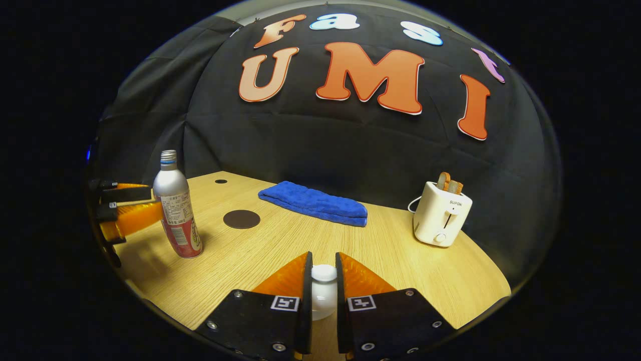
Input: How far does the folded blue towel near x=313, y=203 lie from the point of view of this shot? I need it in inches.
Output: 19.7 in
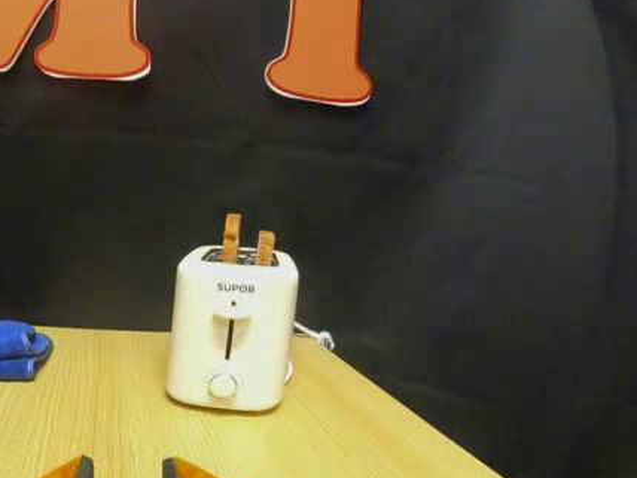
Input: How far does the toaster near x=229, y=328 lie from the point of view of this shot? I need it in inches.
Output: 17.3 in
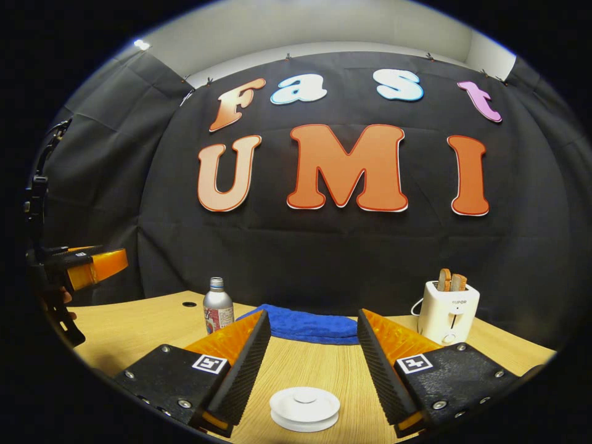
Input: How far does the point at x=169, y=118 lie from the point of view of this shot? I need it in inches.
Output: 31.8 in
